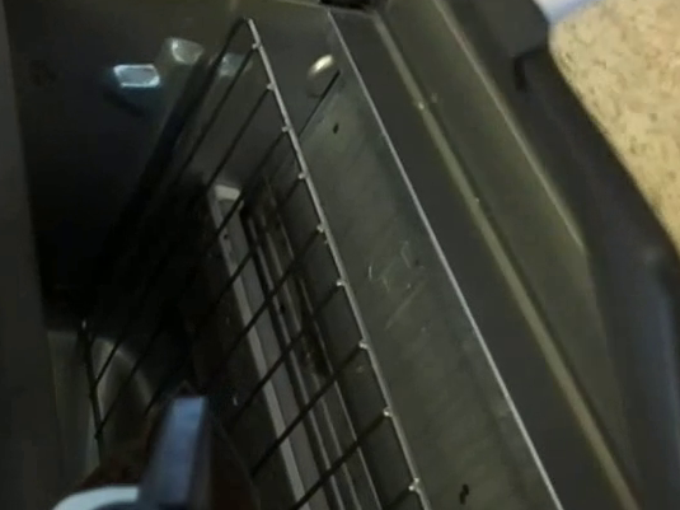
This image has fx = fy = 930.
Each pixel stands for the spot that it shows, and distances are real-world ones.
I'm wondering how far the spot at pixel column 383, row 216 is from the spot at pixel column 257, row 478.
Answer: 123mm.
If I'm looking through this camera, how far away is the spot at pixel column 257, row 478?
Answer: 322mm.
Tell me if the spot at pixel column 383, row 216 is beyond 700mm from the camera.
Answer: No.
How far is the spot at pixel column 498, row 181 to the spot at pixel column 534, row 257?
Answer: 33mm.
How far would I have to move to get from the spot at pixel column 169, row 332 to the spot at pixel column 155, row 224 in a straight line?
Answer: 53mm.
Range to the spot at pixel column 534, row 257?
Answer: 313mm.
